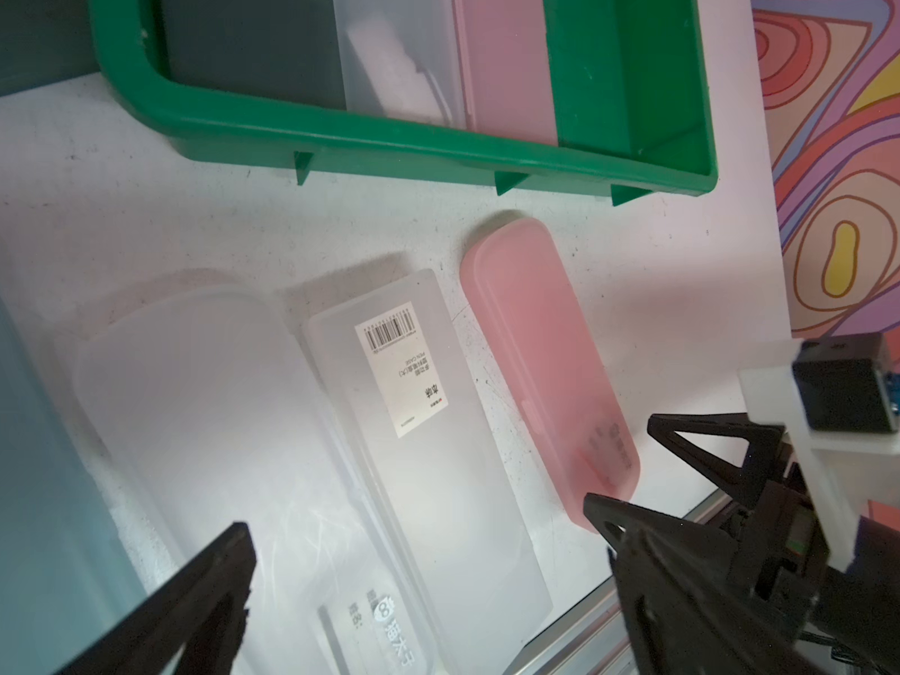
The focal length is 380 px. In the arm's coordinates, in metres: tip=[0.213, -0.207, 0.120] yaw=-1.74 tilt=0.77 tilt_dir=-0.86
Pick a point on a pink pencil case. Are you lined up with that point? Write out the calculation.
Pink pencil case: pixel (546, 362)
Spot straight below the gripper: (325, 465)
Error right in the picture ≈ 0.142 m
Error up in the picture ≈ 0.046 m
Picture right, in the arm's axes = (cos(yaw), sin(yaw)) = (cos(-1.74), sin(-1.74)) = (-0.168, -0.986)
Picture up, in the arm's axes = (-sin(yaw), cos(yaw)) = (0.986, -0.168)
Move = error right × picture right + error up × picture up = 0.142 × (-0.168, -0.986) + 0.046 × (0.986, -0.168) = (0.022, -0.148) m
Goal = tip + move = (0.213, -0.207) + (0.022, -0.148) = (0.235, -0.355) m
Length of the move = √(0.022² + (-0.148)²) = 0.150 m
Lined up (within 0.02 m)? 0.150 ≥ 0.02, so no
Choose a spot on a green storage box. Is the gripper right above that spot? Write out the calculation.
Green storage box: pixel (418, 146)
Spot straight below the gripper: (325, 465)
Error right in the picture ≈ 0.020 m
Error up in the picture ≈ 0.126 m
Picture right, in the arm's axes = (cos(yaw), sin(yaw)) = (cos(-1.74), sin(-1.74)) = (-0.168, -0.986)
Picture up, in the arm's axes = (-sin(yaw), cos(yaw)) = (0.986, -0.168)
Move = error right × picture right + error up × picture up = 0.020 × (-0.168, -0.986) + 0.126 × (0.986, -0.168) = (0.121, -0.041) m
Goal = tip + move = (0.213, -0.207) + (0.121, -0.041) = (0.334, -0.248) m
Length of the move = √(0.121² + (-0.041)²) = 0.128 m
Lined up (within 0.02 m)? 0.128 ≥ 0.02, so no
